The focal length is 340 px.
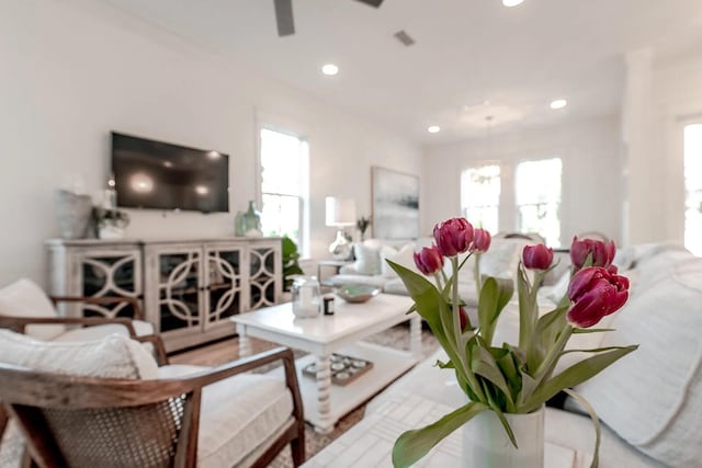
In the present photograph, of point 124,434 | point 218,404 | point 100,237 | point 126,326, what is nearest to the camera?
point 124,434

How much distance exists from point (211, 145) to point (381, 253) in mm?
2199

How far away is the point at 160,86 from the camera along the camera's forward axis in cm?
306

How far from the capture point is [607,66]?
3.77m

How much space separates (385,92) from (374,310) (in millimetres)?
3282

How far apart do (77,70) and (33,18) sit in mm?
372

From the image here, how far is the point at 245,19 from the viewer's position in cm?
288

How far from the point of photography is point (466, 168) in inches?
268

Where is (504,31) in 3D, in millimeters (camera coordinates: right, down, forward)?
(1384, -1836, 3080)

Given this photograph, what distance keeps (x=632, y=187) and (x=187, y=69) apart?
4639 millimetres

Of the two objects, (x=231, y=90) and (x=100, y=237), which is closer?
(x=100, y=237)

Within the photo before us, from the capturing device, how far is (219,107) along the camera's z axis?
352 cm

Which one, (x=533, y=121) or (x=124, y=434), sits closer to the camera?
(x=124, y=434)

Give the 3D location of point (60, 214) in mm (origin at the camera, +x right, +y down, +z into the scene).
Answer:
(-2071, -141, 2430)

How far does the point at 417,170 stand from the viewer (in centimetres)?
704

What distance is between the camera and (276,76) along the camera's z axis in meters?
3.97

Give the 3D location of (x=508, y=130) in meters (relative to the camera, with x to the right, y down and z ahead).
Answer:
(2.88, -1.89, 6.23)

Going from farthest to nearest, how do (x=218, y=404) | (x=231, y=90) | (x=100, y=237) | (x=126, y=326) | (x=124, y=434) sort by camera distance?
(x=231, y=90) → (x=100, y=237) → (x=126, y=326) → (x=218, y=404) → (x=124, y=434)

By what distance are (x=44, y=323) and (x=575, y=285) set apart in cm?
226

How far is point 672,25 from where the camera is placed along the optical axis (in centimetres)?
303

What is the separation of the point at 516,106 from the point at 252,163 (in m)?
3.88

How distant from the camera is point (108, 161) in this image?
2.76 metres

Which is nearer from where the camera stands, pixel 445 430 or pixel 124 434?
pixel 445 430
